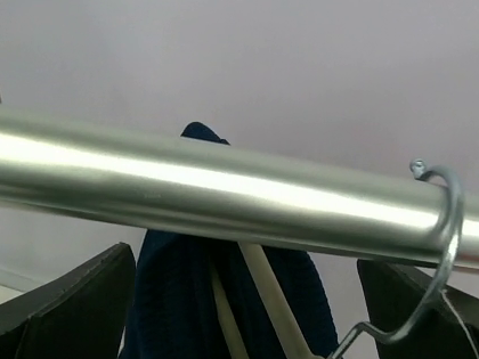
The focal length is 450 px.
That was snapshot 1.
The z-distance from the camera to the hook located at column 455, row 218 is 9.1 centimeters.
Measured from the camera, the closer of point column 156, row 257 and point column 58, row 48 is point column 156, row 257.
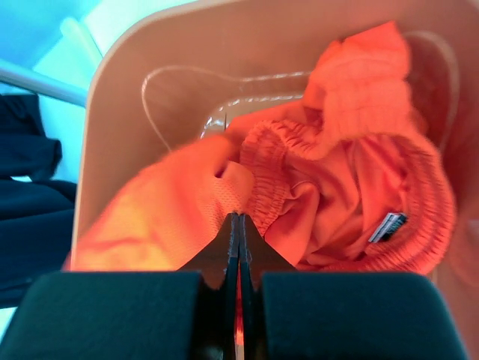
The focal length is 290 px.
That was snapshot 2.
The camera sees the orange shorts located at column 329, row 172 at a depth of 26.8 centimeters.
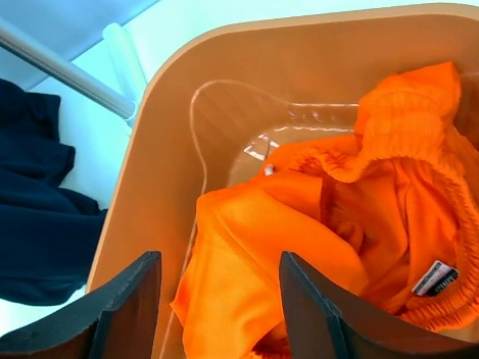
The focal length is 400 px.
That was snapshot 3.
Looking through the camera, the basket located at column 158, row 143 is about 34.0 centimeters away.
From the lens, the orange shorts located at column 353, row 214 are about 34.8 centimeters away.
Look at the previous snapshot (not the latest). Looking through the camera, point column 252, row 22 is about 20.6 centimeters away.
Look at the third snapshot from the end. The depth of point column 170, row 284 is 21.3 centimeters.
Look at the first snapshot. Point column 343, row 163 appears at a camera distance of 41.4 centimeters.
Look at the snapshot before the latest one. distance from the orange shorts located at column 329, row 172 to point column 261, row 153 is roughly 6.6 centimeters
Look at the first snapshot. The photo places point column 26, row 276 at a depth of 64.2 centimeters.
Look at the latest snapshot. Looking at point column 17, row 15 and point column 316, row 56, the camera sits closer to point column 316, row 56.
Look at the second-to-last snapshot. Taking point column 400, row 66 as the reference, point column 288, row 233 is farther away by 10.5 centimeters.
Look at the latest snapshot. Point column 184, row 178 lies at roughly 37.5 centimeters from the camera.
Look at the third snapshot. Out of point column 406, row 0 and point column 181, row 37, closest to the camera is point column 406, row 0.
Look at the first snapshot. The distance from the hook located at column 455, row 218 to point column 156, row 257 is 14.9 centimeters.
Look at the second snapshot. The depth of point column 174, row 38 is 22.8 centimeters.
